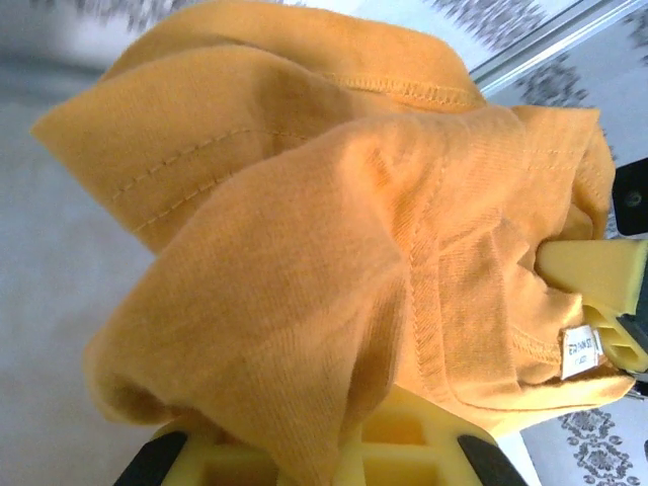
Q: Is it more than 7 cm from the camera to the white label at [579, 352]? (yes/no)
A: yes
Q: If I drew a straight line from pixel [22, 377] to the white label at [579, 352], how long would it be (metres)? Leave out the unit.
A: 0.266
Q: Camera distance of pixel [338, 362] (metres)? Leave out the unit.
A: 0.062
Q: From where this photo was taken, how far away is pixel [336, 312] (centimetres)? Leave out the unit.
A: 6.2
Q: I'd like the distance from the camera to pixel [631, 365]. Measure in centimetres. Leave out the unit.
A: 16.5
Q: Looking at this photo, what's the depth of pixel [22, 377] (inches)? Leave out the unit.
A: 8.2
